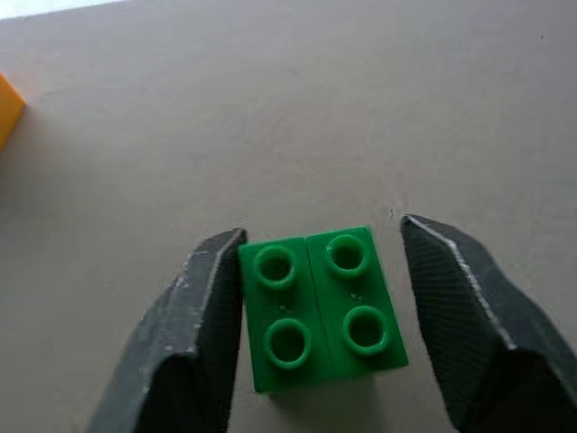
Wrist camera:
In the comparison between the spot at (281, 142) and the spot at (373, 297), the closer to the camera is the spot at (373, 297).
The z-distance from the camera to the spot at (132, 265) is 108 mm.
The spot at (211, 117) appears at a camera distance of 139 mm.
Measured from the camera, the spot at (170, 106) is 142 mm away.
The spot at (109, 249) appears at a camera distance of 112 mm.
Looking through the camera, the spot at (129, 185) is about 125 mm away.
